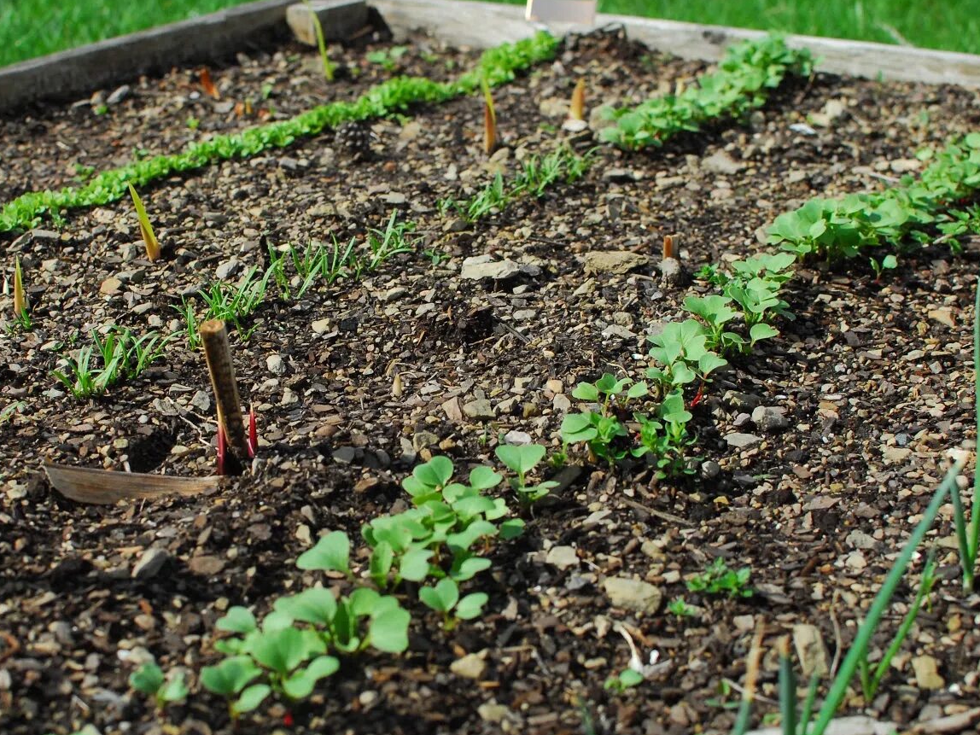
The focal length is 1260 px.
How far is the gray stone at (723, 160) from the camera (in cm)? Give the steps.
Edges: (701, 162), (745, 166)
True span ≈ 11.9 cm
Span in the image = √((745 - 701)² + (166 - 162)²) = 44 px
Distance = focal length × true span / span in the image = 1260 × 11.9 / 44 = 340.8 cm
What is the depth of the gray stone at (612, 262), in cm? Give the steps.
Edges: (584, 262), (647, 262)
True span ≈ 14.1 cm
Span in the image = 647 - 584 = 63 px
Distance = focal length × true span / span in the image = 1260 × 14.1 / 63 = 282.0 cm
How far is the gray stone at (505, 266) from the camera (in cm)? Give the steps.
Edges: (461, 268), (541, 270)
True span ≈ 17.5 cm
Span in the image = √((541 - 461)² + (270 - 268)²) = 80 px
Distance = focal length × true span / span in the image = 1260 × 17.5 / 80 = 275.6 cm
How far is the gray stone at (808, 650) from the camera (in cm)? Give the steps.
Edges: (802, 623), (820, 677)
True span ≈ 8.0 cm
Span in the image = √((820 - 802)² + (677 - 623)²) = 57 px
Distance = focal length × true span / span in the image = 1260 × 8.0 / 57 = 176.8 cm
